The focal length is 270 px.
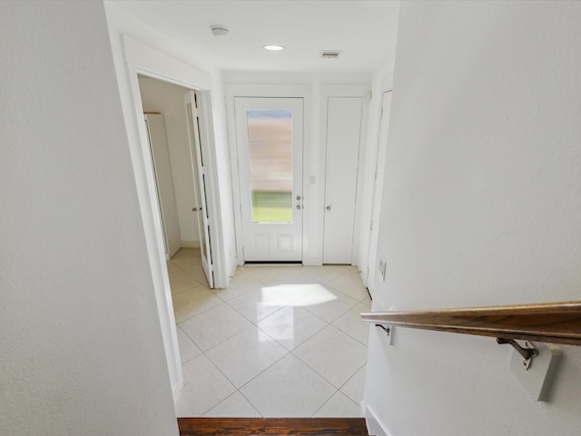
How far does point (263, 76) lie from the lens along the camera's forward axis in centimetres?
321

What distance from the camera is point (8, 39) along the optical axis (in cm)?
57

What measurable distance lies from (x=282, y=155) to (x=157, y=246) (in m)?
2.11

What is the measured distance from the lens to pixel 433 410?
0.92 metres

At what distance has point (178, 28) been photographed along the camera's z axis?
5.83 ft

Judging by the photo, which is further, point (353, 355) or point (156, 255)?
point (353, 355)

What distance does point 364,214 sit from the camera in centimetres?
352

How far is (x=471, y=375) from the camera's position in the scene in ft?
2.40

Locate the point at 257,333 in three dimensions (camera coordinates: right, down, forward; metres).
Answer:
(-0.31, 1.13, 2.68)

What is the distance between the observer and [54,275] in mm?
676

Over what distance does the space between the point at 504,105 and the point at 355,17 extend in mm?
1346

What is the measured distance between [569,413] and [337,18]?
6.23ft

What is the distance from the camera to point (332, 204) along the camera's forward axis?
3.68 m

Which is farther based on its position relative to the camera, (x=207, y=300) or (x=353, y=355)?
(x=207, y=300)

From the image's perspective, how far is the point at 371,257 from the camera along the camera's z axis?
3124mm

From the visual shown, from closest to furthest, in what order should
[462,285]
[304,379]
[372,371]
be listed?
[462,285] < [372,371] < [304,379]

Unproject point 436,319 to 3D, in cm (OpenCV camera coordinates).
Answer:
(39, 27, 72)

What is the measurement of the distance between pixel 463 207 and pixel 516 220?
0.62 feet

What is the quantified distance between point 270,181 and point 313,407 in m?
2.53

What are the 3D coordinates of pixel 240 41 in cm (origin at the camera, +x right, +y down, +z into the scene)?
(-37, -132, 205)

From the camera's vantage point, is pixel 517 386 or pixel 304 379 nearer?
pixel 517 386

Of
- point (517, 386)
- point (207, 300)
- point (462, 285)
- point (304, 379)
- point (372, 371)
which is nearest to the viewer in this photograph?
point (517, 386)

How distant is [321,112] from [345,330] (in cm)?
248
